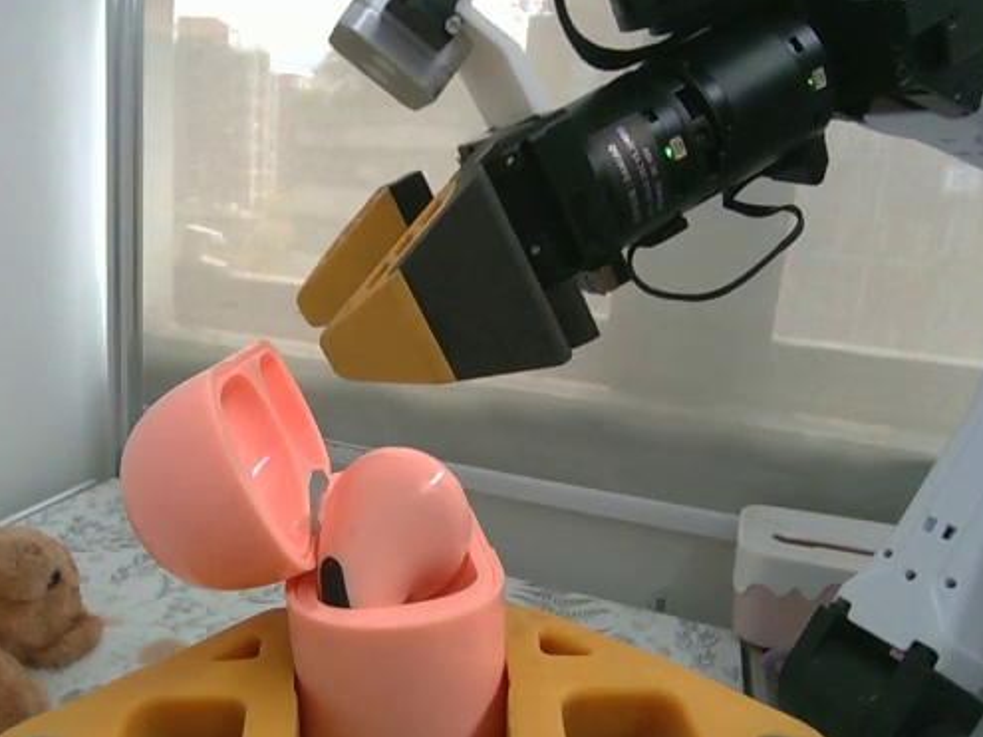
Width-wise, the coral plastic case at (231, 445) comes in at 2 cm.
